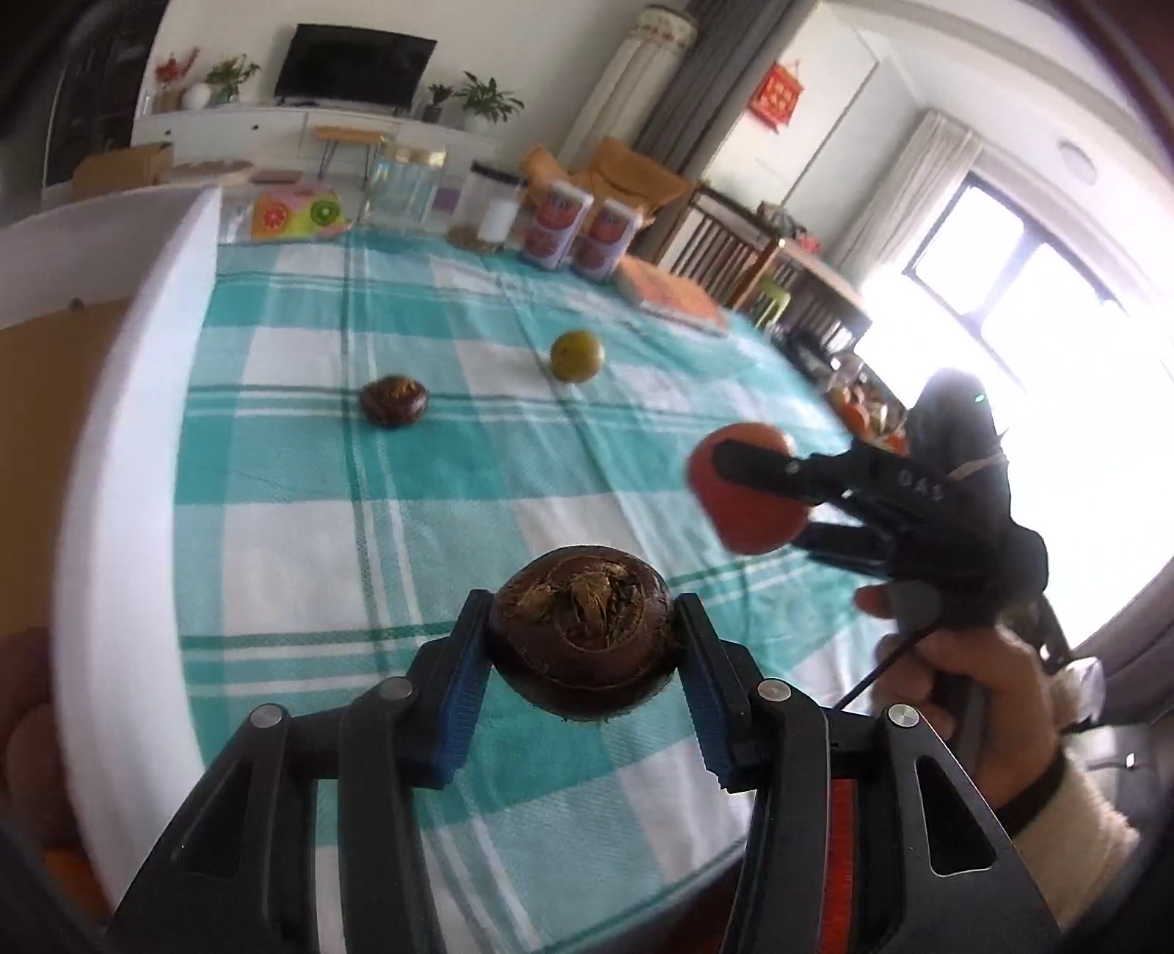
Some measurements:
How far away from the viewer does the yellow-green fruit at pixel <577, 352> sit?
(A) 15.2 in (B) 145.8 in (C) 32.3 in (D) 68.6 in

(A) 15.2 in

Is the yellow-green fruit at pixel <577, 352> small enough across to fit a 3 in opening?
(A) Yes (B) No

(A) Yes

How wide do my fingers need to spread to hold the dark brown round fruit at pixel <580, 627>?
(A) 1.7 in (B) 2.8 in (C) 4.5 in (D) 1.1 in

(A) 1.7 in

